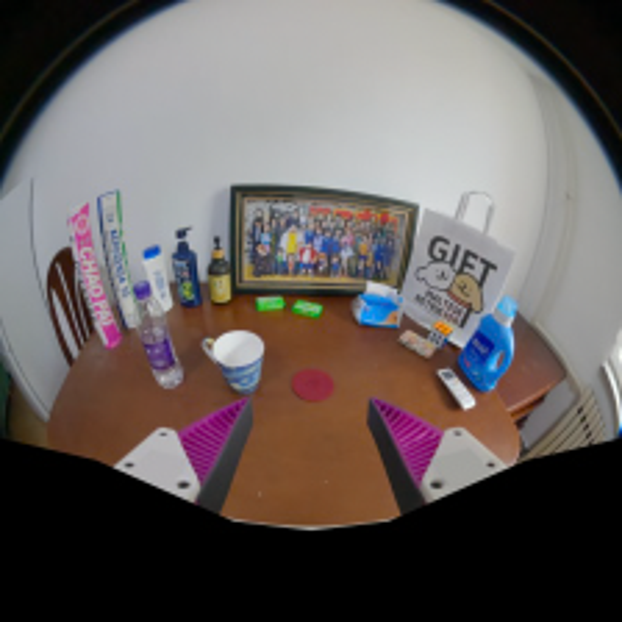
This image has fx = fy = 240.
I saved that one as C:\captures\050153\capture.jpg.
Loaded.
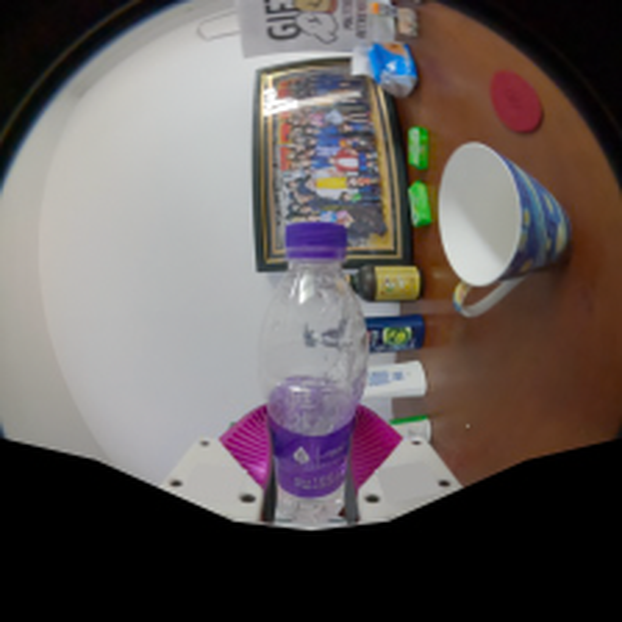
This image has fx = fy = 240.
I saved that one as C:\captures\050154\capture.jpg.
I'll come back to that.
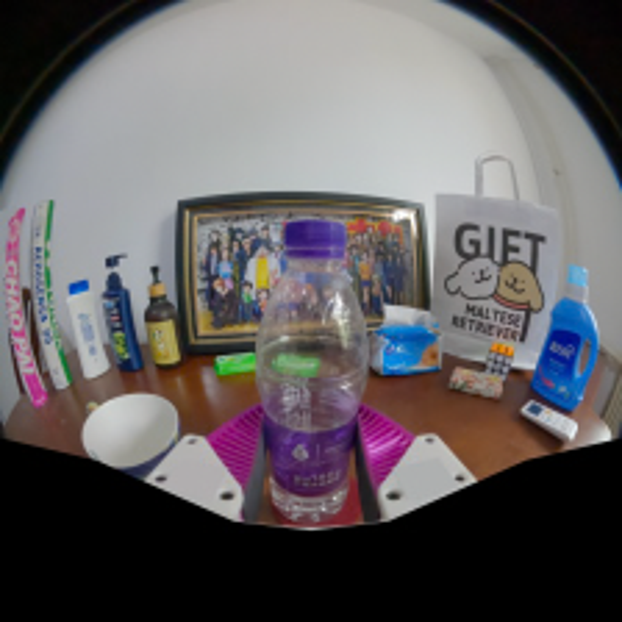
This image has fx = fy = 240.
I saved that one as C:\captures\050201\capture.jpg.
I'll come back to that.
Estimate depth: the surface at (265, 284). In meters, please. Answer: The distance between the camera and the surface at (265, 284) comes out to 0.509 m.
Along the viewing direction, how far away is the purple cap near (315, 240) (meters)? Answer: The purple cap near (315, 240) lies at roughly 0.096 m from the camera.
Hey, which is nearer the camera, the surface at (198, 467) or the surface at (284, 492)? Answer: Comparing the surface at (198, 467) with the surface at (284, 492), the nearer to the camera is the surface at (198, 467).
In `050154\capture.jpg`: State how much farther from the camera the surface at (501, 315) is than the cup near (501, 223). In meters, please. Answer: The surface at (501, 315) sits deeper in the scene than the cup near (501, 223), by 0.072 m.
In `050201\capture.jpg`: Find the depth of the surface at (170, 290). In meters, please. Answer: The surface at (170, 290) appears at a camera distance of 0.526 m.
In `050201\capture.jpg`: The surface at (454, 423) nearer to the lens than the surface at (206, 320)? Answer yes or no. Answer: yes
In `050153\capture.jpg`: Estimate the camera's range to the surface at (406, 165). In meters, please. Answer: The distance between the camera and the surface at (406, 165) comes out to 0.683 m.
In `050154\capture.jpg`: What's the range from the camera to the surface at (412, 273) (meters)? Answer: The range from the camera to the surface at (412, 273) is 0.425 m.
